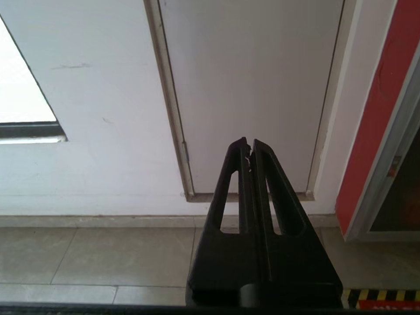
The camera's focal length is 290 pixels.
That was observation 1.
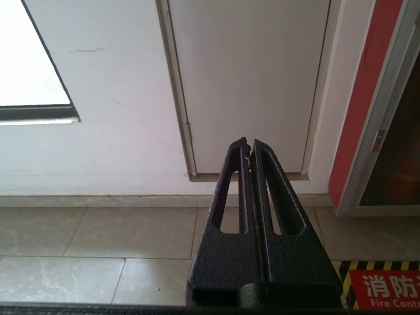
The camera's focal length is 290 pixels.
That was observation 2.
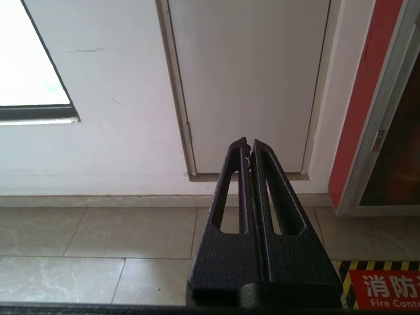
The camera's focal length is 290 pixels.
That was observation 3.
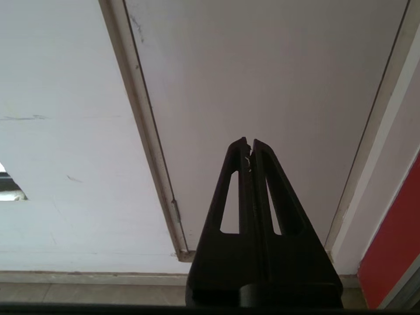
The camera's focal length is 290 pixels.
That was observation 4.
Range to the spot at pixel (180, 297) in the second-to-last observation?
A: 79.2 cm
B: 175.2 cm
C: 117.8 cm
C
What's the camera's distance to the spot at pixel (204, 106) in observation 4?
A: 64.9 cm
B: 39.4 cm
A
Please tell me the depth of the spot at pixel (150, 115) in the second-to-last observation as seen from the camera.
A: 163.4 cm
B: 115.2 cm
B
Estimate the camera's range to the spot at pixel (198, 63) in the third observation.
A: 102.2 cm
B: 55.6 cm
A
